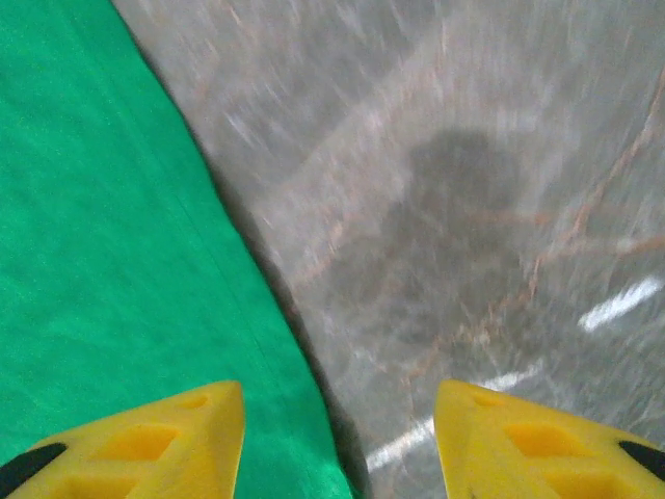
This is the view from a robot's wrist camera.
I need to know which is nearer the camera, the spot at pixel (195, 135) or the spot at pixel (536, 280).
The spot at pixel (536, 280).
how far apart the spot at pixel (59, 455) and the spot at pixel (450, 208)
Looks like 104 mm.
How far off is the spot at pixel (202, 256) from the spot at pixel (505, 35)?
114 mm or so.
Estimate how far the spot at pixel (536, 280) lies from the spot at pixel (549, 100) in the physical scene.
They're about 49 mm apart.
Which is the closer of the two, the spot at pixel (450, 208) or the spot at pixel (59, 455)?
Going with the spot at pixel (59, 455).
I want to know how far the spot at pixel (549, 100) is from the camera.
About 107 mm from the camera.
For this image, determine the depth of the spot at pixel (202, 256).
Estimated at 140 mm.
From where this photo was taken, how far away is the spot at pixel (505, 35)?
Depth: 107 mm.
